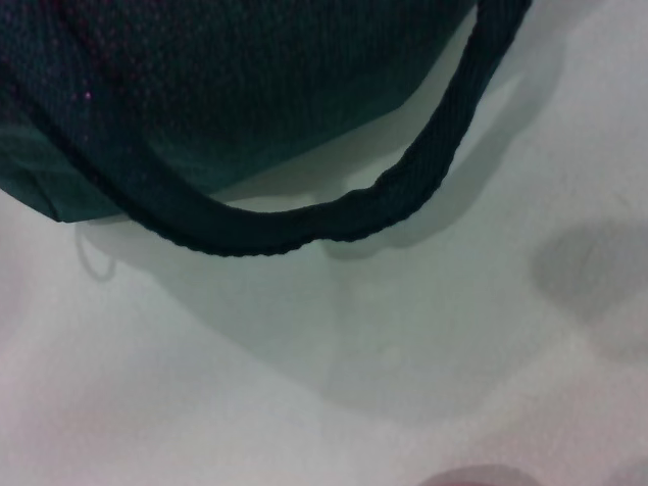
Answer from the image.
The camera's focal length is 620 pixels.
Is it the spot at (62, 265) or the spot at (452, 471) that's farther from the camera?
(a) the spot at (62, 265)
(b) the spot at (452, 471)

(a) the spot at (62, 265)

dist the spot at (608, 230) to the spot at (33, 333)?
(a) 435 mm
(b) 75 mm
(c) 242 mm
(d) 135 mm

(c) 242 mm

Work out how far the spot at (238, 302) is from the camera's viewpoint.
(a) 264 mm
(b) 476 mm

(a) 264 mm

